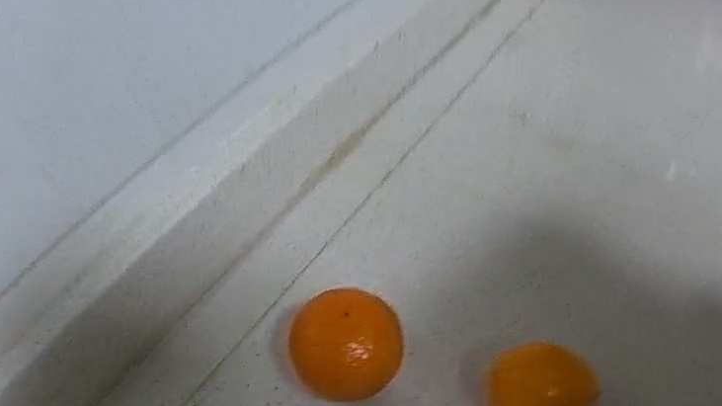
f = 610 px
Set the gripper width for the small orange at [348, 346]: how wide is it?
0.039 meters
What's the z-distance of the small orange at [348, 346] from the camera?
0.196 meters
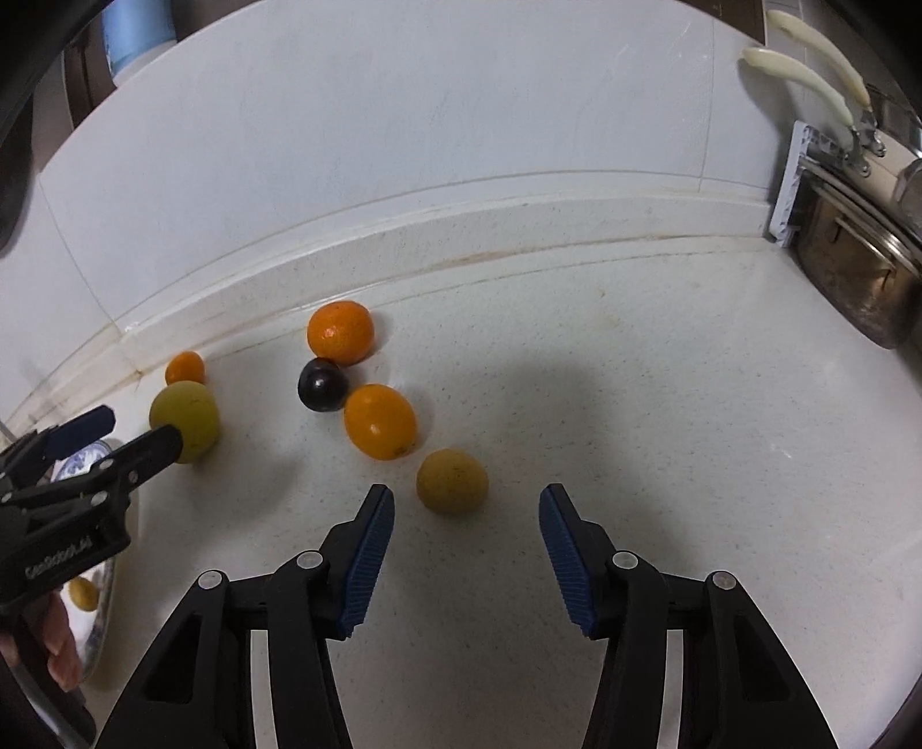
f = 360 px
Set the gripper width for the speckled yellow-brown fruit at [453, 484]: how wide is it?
0.029 meters
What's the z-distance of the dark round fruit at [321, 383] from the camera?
0.171 meters
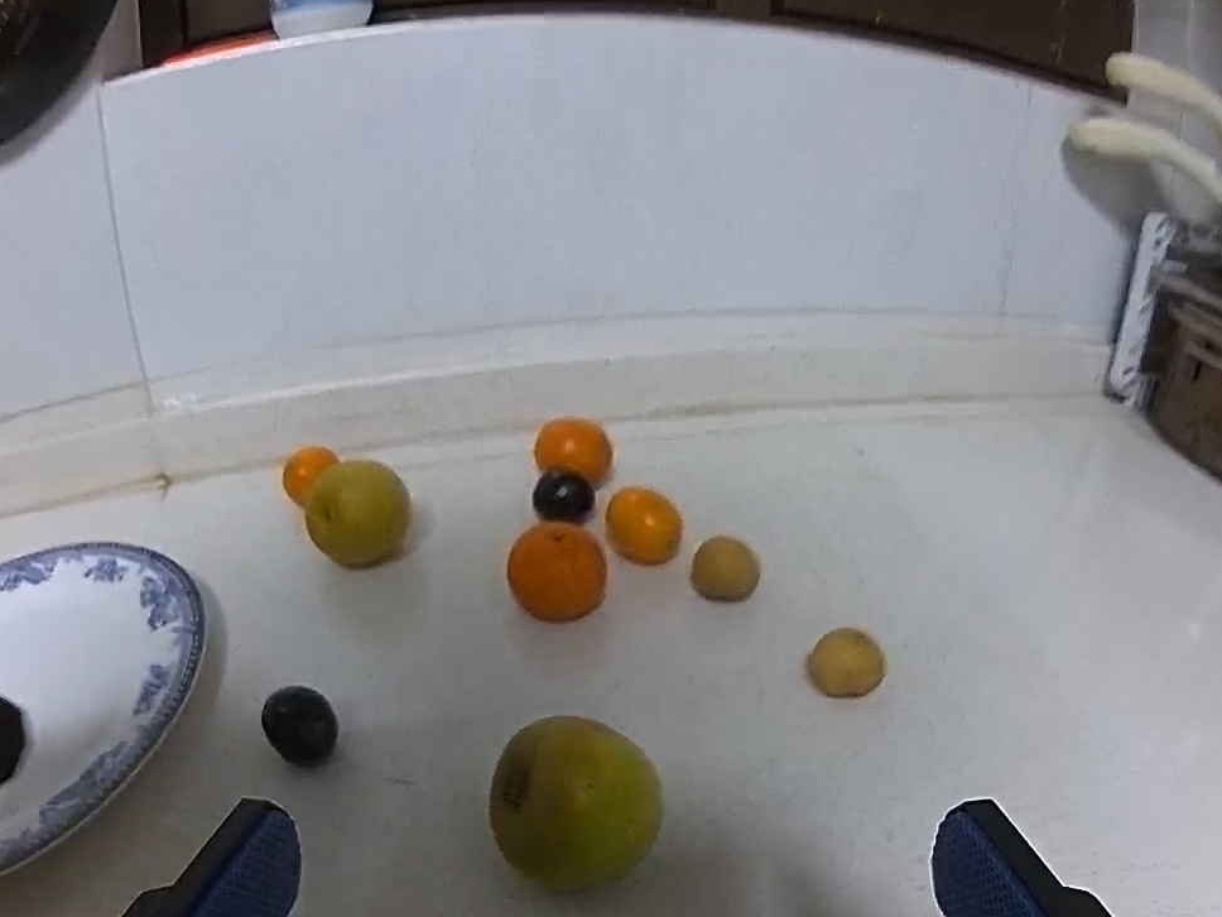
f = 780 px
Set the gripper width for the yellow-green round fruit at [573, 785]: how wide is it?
0.048 meters
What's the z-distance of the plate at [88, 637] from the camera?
0.297 meters
